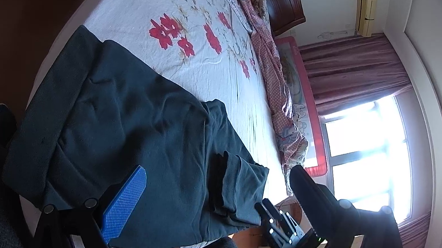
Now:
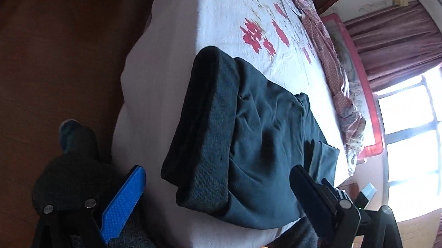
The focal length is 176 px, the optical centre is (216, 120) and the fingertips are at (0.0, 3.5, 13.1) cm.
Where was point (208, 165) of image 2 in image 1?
[24, 143]
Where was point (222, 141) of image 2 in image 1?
[50, 123]
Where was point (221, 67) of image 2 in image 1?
[70, 43]
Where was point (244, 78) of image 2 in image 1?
[99, 59]
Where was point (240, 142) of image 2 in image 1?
[73, 131]
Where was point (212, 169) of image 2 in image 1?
[28, 149]
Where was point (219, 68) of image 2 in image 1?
[68, 44]
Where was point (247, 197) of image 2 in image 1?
[71, 195]
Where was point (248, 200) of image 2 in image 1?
[72, 198]
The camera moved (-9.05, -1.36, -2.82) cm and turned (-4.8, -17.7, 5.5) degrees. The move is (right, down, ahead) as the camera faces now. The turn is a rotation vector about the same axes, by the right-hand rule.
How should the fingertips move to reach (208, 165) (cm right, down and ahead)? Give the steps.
Match in image 1: (24, 143)
Lens distortion: too large to triangulate
Depth by eye ≈ 12.1 cm
Right of the camera = (x - centre x) · depth / focal length = (208 - 216) · 12.1 / 176 = -0.5 cm
Down from the camera = (y - centre y) · depth / focal length = (165 - 120) · 12.1 / 176 = 3.1 cm
From the fingertips = (right, down, depth) - fingertips = (-0.5, 3.1, 12.1) - (0.0, 3.5, 13.1) = (-0.5, -0.4, -1.0) cm
Would the fingertips close on that exact spot? yes
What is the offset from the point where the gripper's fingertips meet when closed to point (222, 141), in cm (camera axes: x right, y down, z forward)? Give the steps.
Match in image 1: (50, 123)
Lens distortion: too large to triangulate
Depth by eye ≈ 13.5 cm
Right of the camera = (x - centre x) · depth / focal length = (222 - 216) · 13.5 / 176 = 0.5 cm
Down from the camera = (y - centre y) · depth / focal length = (141 - 120) · 13.5 / 176 = 1.6 cm
From the fingertips = (right, down, depth) - fingertips = (0.5, 1.6, 13.5) - (0.0, 3.5, 13.1) = (0.5, -1.9, 0.4) cm
Would the fingertips close on that exact spot? maybe
